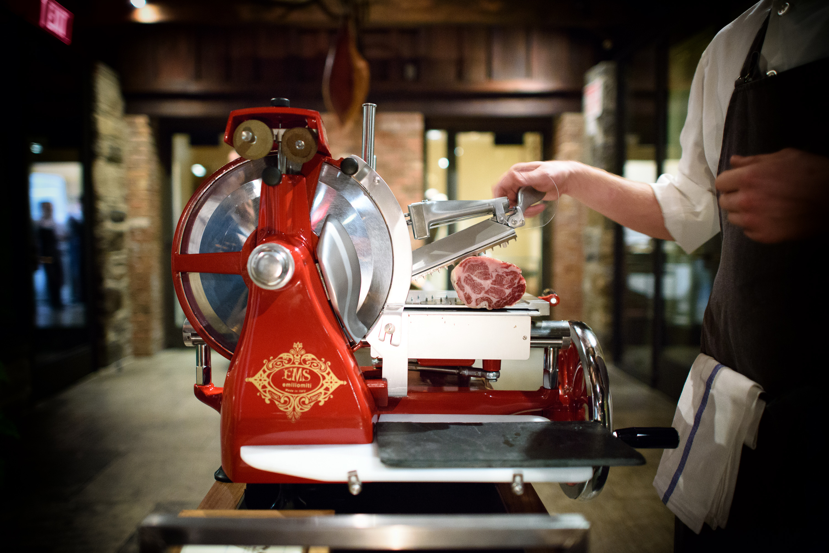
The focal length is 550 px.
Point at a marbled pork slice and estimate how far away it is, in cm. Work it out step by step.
Pixel: (487, 283)
Edges: (449, 276), (526, 288)
Size in pixels = √((526 − 449)² + (288 − 276)²) = 78 px
Physical size ≈ 12.6 cm
Distance = focal length × physical size / size in pixels = 550 × 12.6 / 78 = 88.8 cm
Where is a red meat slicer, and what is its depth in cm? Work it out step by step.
Pixel: (351, 291)
Edges: (189, 201), (600, 487)
Size in pixels = √((600 − 189)² + (487 − 201)²) = 501 px
Physical size ≈ 73.5 cm
Distance = focal length × physical size / size in pixels = 550 × 73.5 / 501 = 80.7 cm
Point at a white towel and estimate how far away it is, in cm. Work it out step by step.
Pixel: (708, 443)
Edges: (690, 527), (728, 368)
Size in pixels = √((728 − 690)² + (527 − 368)²) = 163 px
Physical size ≈ 23.8 cm
Distance = focal length × physical size / size in pixels = 550 × 23.8 / 163 = 80.3 cm
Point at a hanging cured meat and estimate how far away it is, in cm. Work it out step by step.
Pixel: (345, 76)
Edges: (344, 124), (347, 17)
Size in pixels = √((347 − 344)² + (124 − 17)²) = 107 px
Physical size ≈ 56.7 cm
Distance = focal length × physical size / size in pixels = 550 × 56.7 / 107 = 291.4 cm
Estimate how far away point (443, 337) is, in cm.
83.9
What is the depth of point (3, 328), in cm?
242.0
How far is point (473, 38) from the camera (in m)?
3.49
